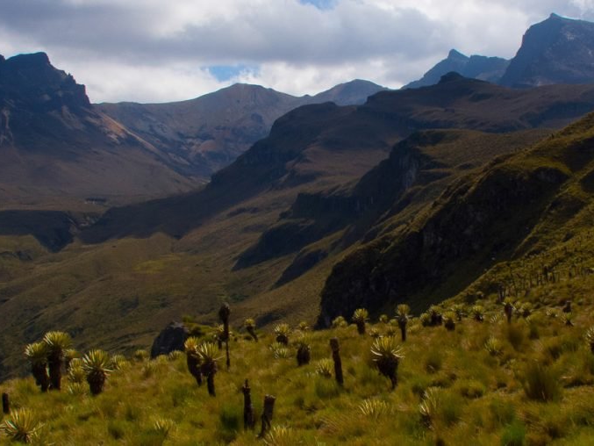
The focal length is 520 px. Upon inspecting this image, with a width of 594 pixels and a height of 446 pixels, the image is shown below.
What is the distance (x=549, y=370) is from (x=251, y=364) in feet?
32.5

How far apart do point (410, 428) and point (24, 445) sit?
25.8ft

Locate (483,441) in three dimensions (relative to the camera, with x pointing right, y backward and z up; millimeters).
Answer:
(2951, -8656, -3483)

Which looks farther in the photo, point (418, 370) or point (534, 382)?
point (418, 370)

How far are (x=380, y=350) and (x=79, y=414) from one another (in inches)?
324

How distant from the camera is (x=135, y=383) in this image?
55.9 ft

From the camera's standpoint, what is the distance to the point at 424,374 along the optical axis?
13.9 m

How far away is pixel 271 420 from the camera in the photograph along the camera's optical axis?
11782 millimetres

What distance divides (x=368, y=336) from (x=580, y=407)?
10936 millimetres

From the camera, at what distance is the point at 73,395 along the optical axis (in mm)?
15760

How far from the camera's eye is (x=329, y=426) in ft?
36.4

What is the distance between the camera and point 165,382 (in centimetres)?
1634

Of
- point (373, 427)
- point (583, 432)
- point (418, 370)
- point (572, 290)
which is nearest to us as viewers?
point (583, 432)

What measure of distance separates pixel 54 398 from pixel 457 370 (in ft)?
38.8

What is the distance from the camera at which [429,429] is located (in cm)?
994

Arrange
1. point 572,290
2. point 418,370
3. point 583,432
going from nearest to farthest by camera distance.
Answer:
point 583,432, point 418,370, point 572,290

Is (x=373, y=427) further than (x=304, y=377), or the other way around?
(x=304, y=377)

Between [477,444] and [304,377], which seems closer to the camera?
[477,444]

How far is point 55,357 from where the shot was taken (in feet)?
53.5

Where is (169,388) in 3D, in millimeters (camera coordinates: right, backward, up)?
(-3868, -15455, -5018)

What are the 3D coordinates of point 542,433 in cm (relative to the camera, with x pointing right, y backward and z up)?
(403, -909, -349)

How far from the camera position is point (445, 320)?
22261mm

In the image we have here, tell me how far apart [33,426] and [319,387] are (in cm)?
707
